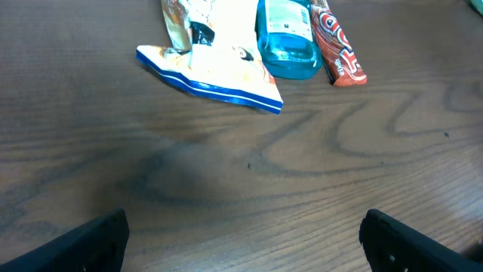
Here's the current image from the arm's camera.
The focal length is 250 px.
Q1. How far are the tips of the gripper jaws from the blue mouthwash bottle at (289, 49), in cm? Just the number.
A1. 22.4

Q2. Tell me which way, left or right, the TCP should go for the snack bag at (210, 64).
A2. left

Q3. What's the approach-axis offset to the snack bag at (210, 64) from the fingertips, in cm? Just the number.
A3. 15.5

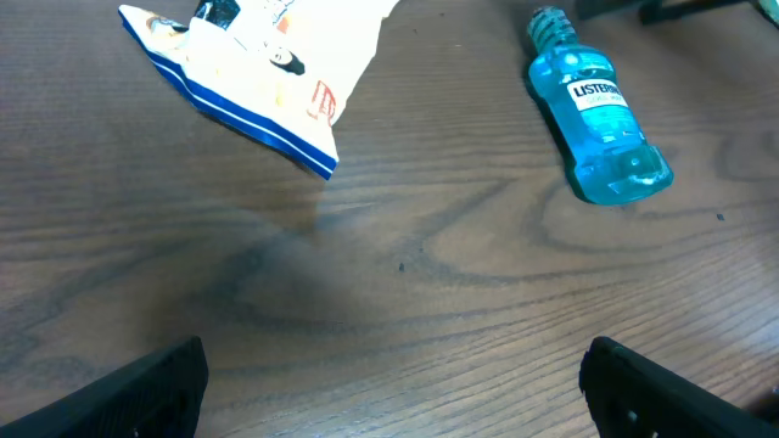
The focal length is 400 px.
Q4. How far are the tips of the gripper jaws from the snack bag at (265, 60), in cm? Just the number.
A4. 17.4

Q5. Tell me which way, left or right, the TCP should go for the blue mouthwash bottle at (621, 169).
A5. right

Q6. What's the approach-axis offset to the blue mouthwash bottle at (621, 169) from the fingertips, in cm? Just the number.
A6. 19.0

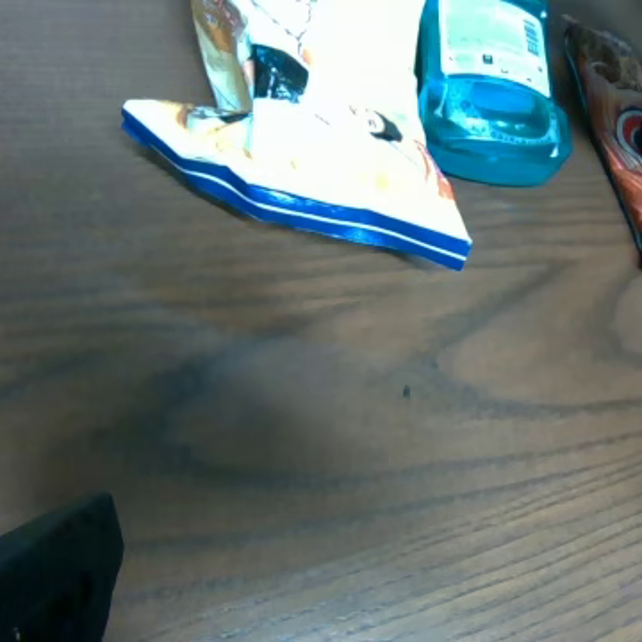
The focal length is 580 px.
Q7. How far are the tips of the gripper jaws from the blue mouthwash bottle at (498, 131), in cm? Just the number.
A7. 21.5

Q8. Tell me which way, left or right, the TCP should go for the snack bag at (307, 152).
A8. left

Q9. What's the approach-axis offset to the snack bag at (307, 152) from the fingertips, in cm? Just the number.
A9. 15.3

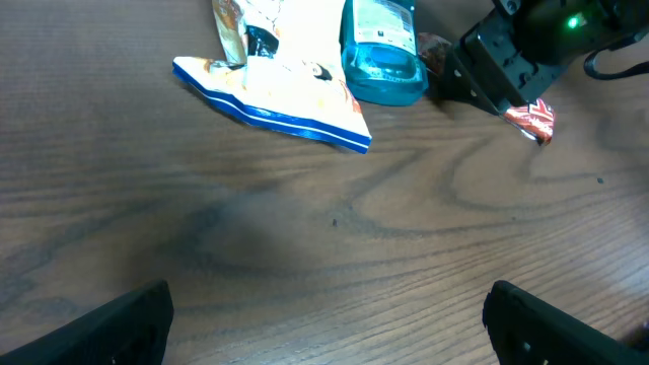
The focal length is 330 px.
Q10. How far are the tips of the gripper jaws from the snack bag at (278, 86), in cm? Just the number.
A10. 16.0

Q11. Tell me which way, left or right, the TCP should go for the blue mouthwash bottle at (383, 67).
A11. right

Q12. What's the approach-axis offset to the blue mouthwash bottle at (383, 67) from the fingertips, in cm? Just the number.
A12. 21.1

